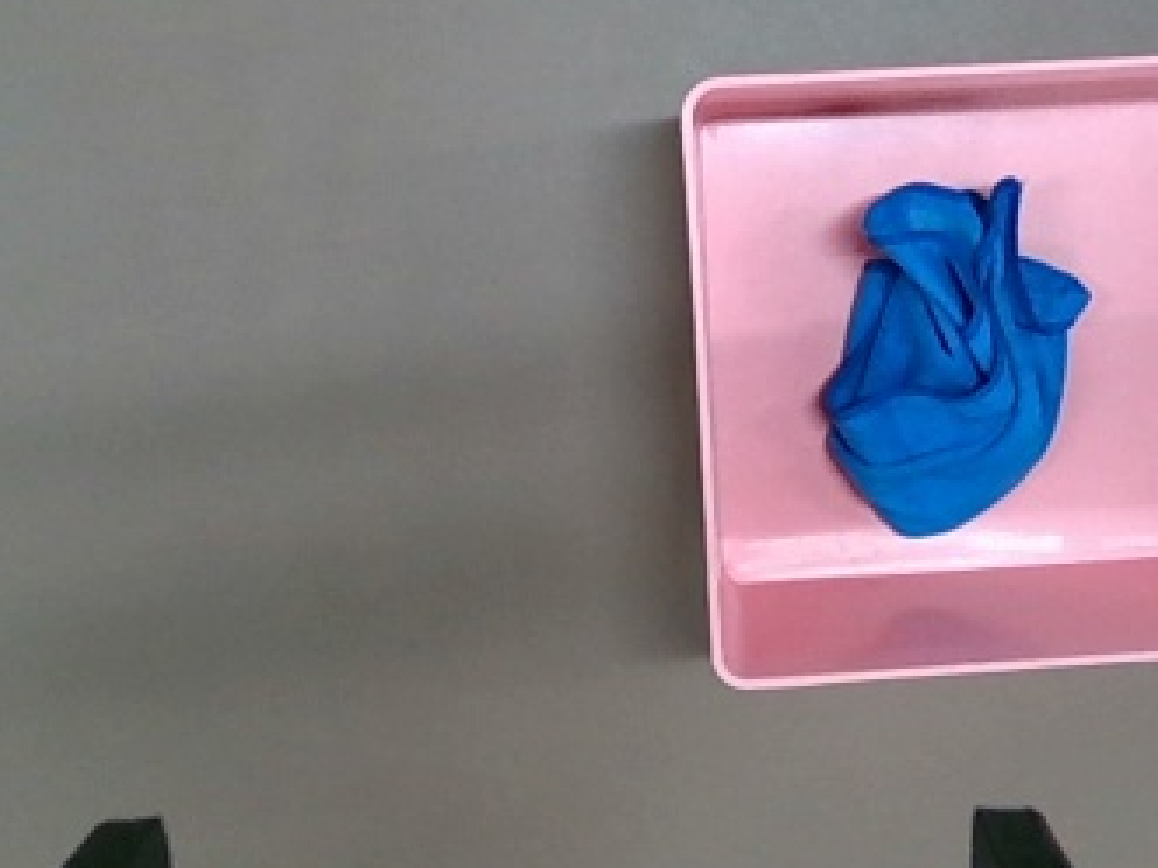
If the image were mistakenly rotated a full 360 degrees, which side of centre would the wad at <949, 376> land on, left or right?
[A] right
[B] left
A
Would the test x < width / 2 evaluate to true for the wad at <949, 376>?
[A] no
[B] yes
A
